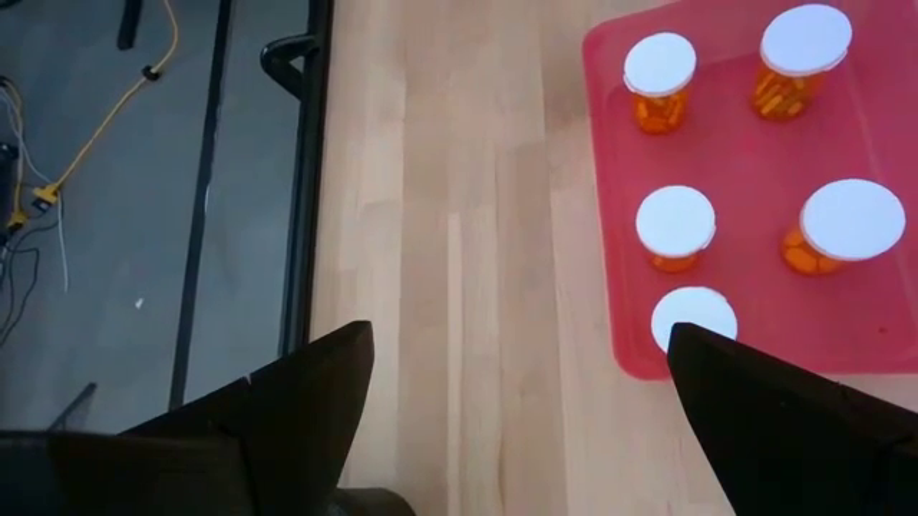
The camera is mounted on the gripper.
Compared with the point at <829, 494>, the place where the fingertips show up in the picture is higher.
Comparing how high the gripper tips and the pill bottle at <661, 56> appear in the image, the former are lower.
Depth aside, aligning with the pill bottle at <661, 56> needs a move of 125 millimetres to the right and 81 millimetres up.
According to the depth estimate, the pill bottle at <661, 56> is 315 millimetres from the camera.
